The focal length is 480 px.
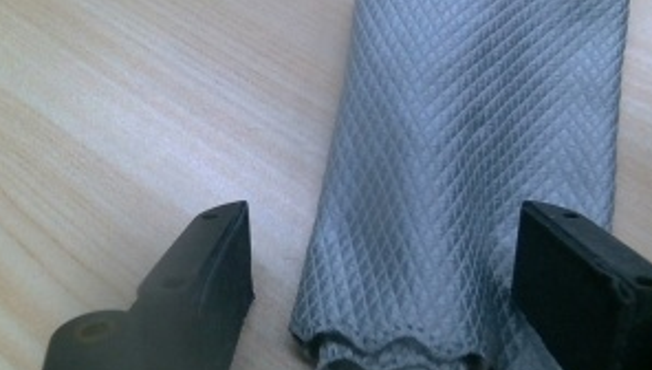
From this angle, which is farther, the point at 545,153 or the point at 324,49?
the point at 324,49

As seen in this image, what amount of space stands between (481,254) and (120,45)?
11.3 cm

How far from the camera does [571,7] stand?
0.13 meters

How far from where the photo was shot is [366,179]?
0.347 ft

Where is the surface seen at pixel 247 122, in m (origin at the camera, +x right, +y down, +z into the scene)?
(-0.021, -0.016, 0.128)

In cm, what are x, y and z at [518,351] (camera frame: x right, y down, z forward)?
(4.1, 3.5, 9.9)

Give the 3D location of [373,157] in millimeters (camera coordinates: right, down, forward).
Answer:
(11, -6, 107)

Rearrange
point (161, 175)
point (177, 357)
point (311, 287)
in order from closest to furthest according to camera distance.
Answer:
point (177, 357)
point (311, 287)
point (161, 175)

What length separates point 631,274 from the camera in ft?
0.21

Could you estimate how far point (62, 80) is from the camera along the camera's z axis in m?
0.13

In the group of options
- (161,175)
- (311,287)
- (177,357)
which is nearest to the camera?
(177,357)

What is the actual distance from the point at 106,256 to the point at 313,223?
1.92 inches

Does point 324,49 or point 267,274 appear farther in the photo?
point 324,49

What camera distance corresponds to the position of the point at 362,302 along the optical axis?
0.302 feet

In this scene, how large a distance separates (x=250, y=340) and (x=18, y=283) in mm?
54

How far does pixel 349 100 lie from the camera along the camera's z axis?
117 mm

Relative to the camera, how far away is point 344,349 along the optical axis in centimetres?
9.1

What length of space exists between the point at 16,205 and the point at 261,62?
7.2 cm

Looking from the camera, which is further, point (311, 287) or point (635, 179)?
point (635, 179)

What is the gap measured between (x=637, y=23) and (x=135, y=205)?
6.17 inches

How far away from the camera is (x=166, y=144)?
12.5 cm

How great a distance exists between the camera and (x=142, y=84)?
0.13 metres

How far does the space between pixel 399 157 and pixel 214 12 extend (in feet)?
0.26
